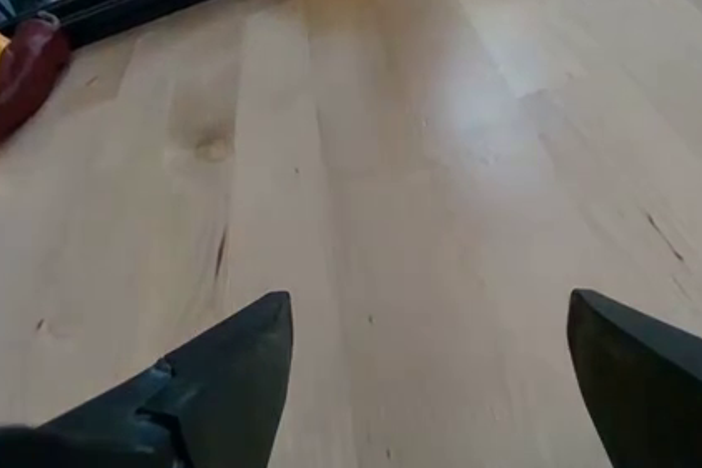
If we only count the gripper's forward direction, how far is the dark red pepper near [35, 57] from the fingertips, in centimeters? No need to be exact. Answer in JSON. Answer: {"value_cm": 31}
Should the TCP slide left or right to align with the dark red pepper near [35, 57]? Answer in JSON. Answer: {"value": "left"}
